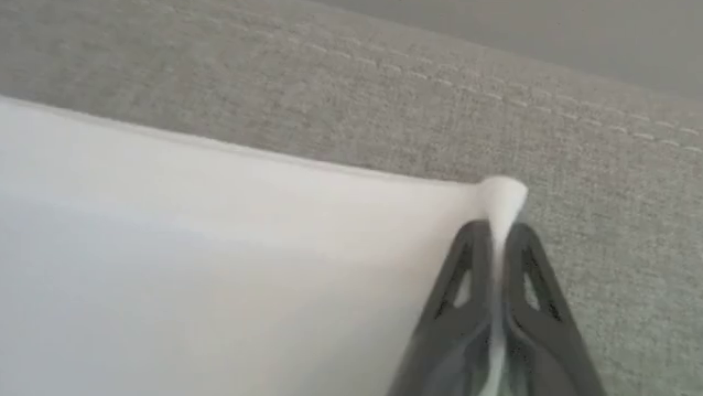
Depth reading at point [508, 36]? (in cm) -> About 45.6 centimetres
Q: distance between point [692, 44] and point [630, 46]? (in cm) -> About 5.6 centimetres
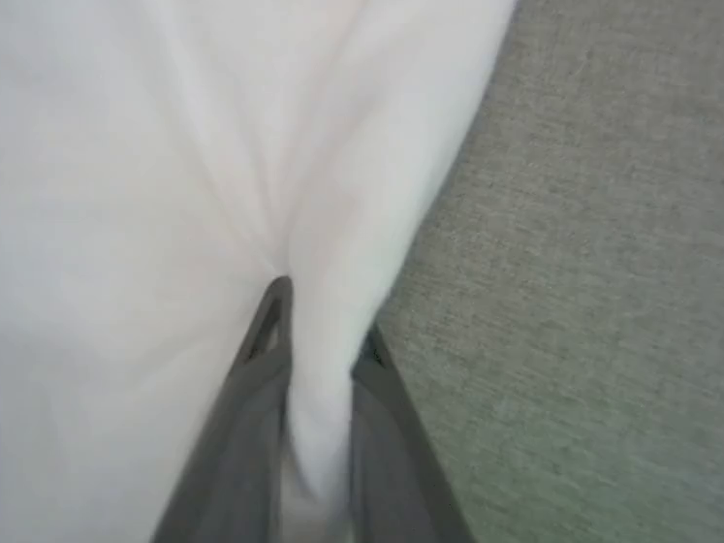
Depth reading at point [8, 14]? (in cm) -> About 13.2 centimetres
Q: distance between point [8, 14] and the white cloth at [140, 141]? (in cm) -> About 7.8 centimetres
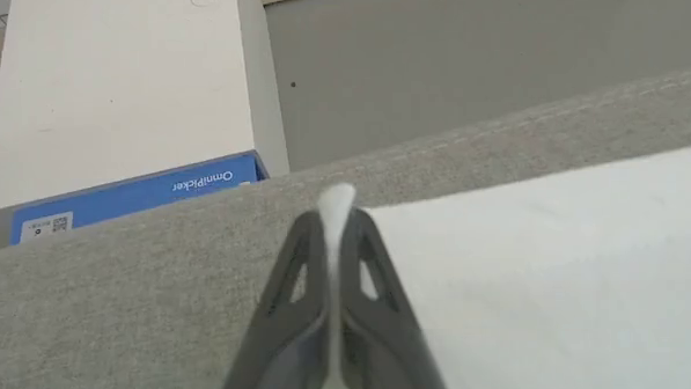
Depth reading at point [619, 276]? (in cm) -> About 13.8 centimetres
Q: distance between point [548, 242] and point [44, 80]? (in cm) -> About 44.3 centimetres
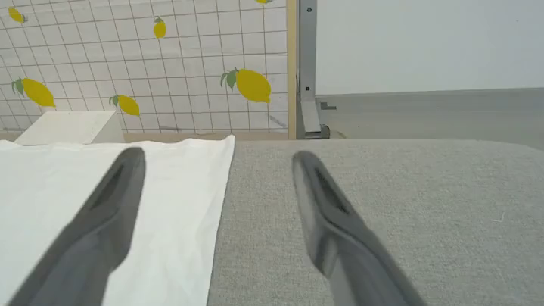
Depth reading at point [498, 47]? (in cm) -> About 96.2 centimetres
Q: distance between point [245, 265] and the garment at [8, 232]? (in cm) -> About 20.8 centimetres
